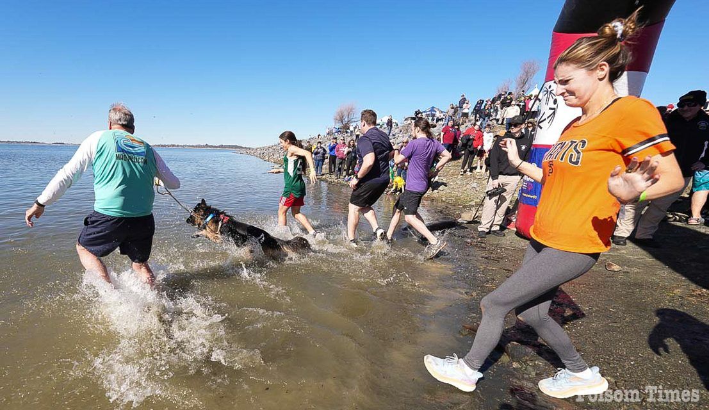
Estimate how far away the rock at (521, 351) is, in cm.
261.9
